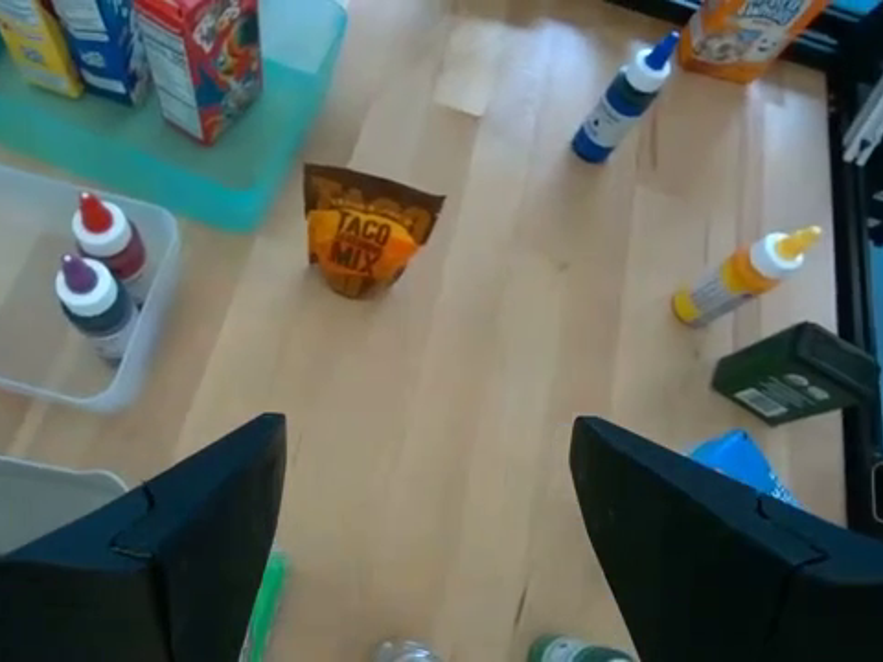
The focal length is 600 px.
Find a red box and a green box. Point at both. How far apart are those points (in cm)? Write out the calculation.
Red box: pixel (201, 34), depth ≈ 36.9 cm
Green box: pixel (801, 376), depth ≈ 38.4 cm
Difference in the image plane ≈ 44.1 cm
Depth difference = 38.4 − 36.9 = 1.5 cm
Distance = √(difference in the image plane² + depth difference²) = √(44.1² + 1.5²) = 44.1 cm
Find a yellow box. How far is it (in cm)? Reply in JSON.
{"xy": [24, 37], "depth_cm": 40.4}
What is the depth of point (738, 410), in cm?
44.5
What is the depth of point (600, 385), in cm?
43.6
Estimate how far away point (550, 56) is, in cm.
54.5
